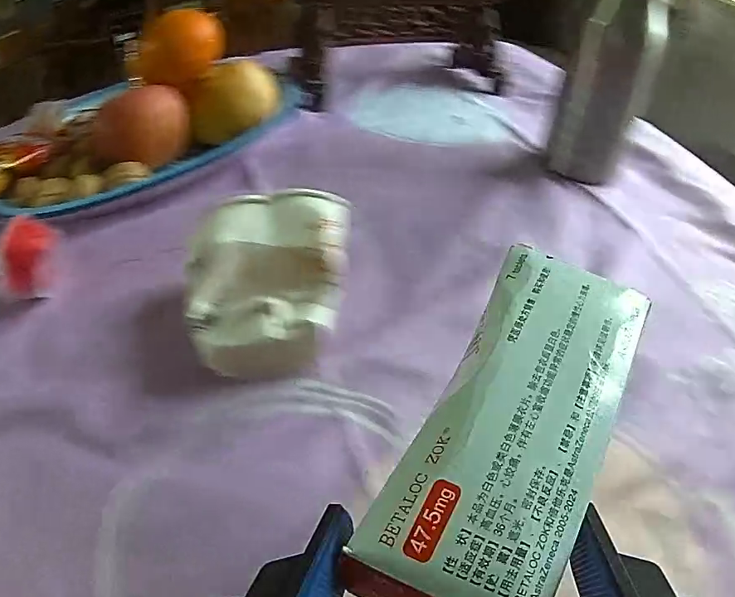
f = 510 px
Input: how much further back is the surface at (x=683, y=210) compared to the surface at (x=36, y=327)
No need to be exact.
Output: approx. 9 cm
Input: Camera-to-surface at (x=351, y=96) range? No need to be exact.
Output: approx. 51 cm
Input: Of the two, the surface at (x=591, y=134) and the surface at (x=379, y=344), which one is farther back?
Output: the surface at (x=591, y=134)
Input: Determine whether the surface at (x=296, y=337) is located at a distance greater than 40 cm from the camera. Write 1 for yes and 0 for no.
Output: 0
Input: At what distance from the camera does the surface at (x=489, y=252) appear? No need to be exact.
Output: approx. 30 cm
